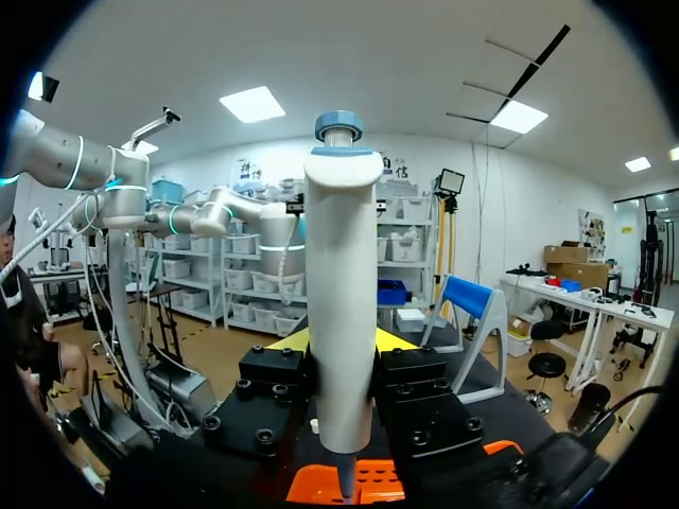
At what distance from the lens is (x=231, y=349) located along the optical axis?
1.919 meters

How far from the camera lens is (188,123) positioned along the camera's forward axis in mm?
2079

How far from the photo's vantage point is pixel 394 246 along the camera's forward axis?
6.954 ft

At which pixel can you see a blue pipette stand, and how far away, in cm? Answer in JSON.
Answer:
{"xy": [472, 308], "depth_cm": 44.0}

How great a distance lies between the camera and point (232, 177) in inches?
115.94

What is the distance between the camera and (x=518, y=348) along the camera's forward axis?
1.600 m

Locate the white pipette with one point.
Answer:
[342,319]

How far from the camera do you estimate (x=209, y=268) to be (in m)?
2.381

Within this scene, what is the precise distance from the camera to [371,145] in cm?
272.2

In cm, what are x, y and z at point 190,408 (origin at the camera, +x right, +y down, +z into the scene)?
(-80.8, 84.4, 72.8)

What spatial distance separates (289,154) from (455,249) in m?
2.558

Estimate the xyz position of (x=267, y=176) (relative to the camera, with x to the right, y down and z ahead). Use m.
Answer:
(-1.063, -0.995, 2.882)

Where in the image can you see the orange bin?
(371, 483)

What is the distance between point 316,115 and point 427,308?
8.205 feet

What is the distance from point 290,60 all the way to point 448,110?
173.8 centimetres

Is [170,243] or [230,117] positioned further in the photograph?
[170,243]

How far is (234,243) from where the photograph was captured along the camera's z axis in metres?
2.436

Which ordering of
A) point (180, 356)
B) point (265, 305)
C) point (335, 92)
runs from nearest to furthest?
point (180, 356)
point (335, 92)
point (265, 305)

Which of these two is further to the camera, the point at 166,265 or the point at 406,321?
the point at 166,265

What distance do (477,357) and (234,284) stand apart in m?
2.490
